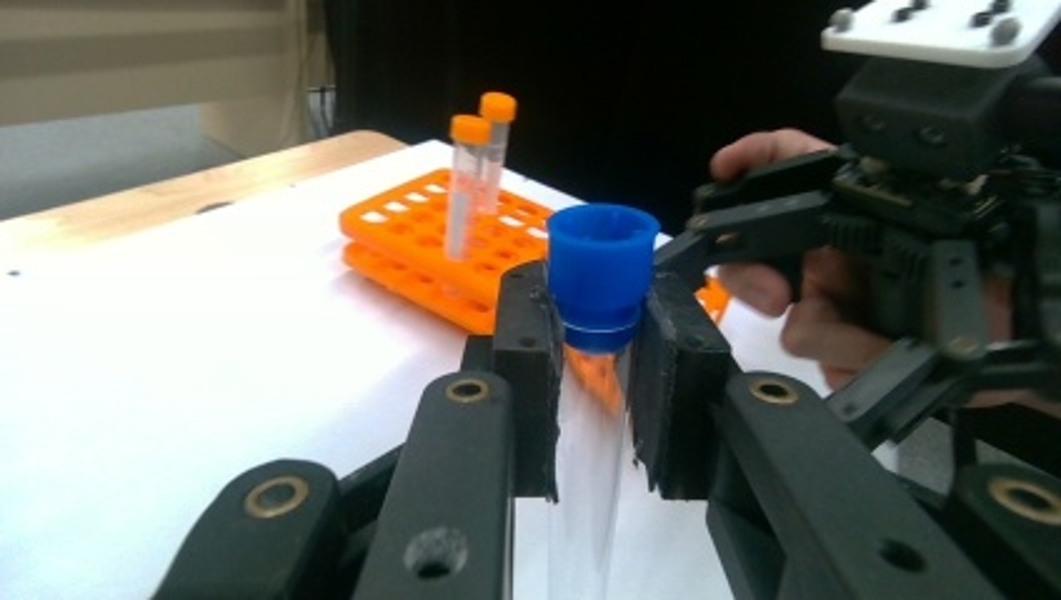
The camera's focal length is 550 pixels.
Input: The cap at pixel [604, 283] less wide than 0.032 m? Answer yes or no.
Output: yes
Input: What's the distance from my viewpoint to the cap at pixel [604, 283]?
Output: 9.3 cm
